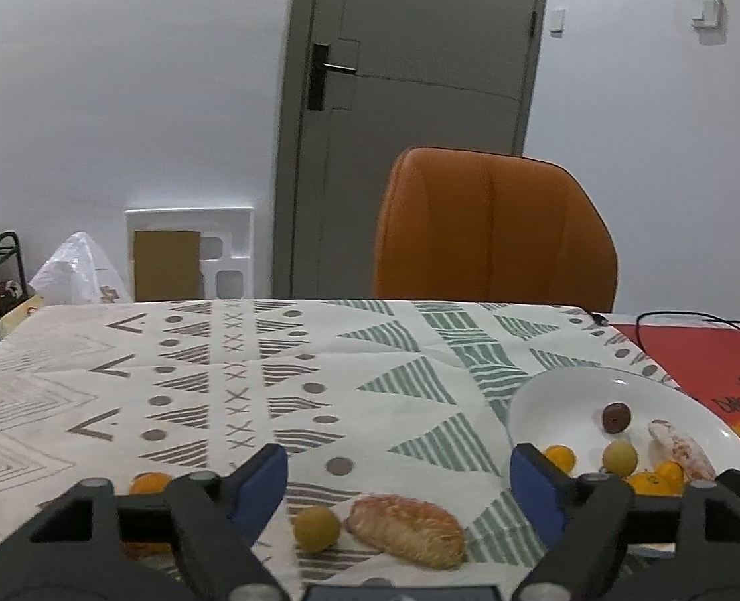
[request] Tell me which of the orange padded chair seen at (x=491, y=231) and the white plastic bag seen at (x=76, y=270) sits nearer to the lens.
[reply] orange padded chair
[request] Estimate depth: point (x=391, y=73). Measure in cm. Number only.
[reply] 156.9
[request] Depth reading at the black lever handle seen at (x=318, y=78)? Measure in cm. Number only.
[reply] 153.7
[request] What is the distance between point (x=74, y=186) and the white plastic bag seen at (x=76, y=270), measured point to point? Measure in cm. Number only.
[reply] 34.8
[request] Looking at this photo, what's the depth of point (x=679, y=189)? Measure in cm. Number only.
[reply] 100.4
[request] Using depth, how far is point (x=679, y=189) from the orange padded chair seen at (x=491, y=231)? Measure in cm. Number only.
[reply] 56.9
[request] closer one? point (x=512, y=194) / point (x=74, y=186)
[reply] point (x=512, y=194)
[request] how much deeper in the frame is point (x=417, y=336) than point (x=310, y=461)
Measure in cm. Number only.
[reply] 17.5
